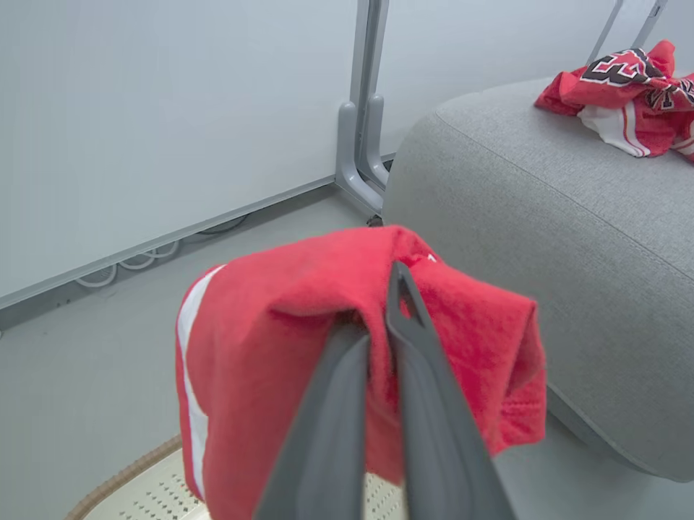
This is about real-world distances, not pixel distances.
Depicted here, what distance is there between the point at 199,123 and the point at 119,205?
0.171 meters

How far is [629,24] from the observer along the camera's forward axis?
1.074 m

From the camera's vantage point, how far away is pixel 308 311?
82mm

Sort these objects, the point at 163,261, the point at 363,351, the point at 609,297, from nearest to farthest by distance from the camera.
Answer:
the point at 363,351, the point at 609,297, the point at 163,261

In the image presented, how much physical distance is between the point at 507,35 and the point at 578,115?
0.595 meters

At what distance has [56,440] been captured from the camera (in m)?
0.486

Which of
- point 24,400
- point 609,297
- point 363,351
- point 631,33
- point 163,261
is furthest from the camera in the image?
point 631,33

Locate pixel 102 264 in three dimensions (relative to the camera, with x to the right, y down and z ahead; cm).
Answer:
(-38.9, 0.7, 60.4)

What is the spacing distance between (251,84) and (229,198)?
0.676 feet

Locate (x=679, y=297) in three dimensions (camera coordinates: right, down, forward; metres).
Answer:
(0.304, 0.035, 0.286)

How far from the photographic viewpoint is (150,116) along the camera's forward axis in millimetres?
505

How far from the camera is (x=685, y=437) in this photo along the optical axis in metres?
0.307

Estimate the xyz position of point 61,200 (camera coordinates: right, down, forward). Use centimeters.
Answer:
(-38.3, -8.1, 50.7)

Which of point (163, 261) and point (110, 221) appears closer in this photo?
point (110, 221)

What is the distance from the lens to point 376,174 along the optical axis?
2.699 feet

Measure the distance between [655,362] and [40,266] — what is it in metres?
0.779

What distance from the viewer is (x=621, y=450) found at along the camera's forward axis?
0.372 meters

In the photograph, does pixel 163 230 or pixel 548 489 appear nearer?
pixel 548 489

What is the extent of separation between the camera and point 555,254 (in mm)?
363

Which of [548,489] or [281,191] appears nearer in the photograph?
[548,489]

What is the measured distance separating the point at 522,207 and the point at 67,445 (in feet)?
2.097

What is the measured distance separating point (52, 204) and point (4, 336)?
0.247 m

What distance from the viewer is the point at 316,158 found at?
737 millimetres
